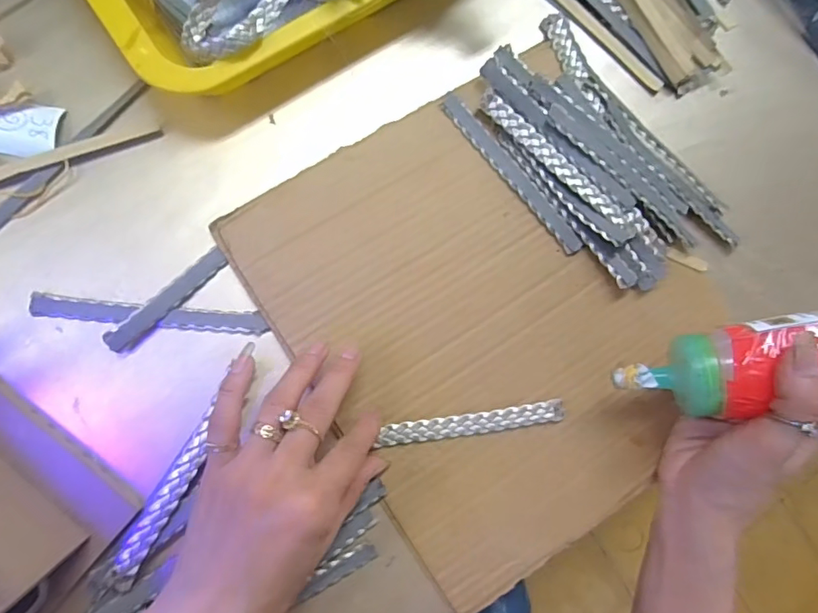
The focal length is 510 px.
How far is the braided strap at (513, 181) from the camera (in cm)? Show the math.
Endpoints: (445, 97), (578, 250)
Real size ≈ 13.5 cm
Size in pixels = √((578 - 445)² + (250 - 97)²) = 203 px
Depth = focal length × real size / size in pixels = 510 × 13.5 / 203 = 33.9 cm
